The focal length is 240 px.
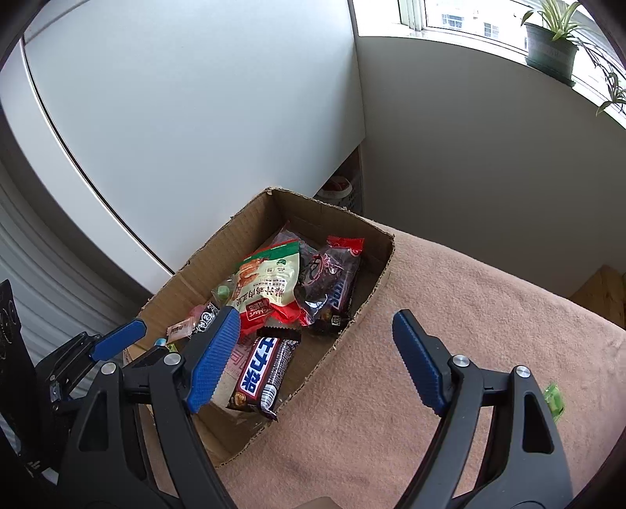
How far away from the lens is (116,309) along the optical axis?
33.1cm

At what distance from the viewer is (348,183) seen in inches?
28.19

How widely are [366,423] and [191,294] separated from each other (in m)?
0.226

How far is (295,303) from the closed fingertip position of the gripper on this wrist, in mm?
69

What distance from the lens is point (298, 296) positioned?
0.198m

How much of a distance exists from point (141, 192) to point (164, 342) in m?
0.173

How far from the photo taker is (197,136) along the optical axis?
26.0 cm

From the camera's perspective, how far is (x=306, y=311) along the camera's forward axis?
192mm

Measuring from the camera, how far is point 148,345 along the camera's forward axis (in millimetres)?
213

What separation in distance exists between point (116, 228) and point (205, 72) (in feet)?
0.718

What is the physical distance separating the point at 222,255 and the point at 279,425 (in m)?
0.193

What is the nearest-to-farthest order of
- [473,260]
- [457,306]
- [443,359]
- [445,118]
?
1. [443,359]
2. [457,306]
3. [473,260]
4. [445,118]

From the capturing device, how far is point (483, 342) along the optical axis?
0.182m

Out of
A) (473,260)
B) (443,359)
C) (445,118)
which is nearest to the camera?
(443,359)

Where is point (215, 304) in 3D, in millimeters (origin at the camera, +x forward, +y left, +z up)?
(263, 117, -68)

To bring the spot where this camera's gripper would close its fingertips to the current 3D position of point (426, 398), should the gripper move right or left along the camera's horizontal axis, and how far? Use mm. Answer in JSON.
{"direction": "right", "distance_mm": 39}

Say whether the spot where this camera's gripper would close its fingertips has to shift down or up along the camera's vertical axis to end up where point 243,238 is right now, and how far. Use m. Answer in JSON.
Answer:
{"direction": "up", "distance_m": 0.046}

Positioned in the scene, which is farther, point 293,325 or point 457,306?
point 457,306

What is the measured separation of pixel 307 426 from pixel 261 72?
45.3 centimetres

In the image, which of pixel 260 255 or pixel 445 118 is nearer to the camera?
pixel 260 255

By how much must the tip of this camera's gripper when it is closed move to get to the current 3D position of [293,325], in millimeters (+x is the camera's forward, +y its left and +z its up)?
(59, 18, -27)

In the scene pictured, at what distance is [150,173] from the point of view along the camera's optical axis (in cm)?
22.3

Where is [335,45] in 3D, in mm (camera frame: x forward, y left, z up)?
(396, -49, 447)

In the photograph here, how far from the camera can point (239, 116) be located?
0.302m

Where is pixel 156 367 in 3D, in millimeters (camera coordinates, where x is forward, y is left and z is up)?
(63, 55, -42)

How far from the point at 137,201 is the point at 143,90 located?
12.9cm

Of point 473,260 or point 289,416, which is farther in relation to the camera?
point 473,260
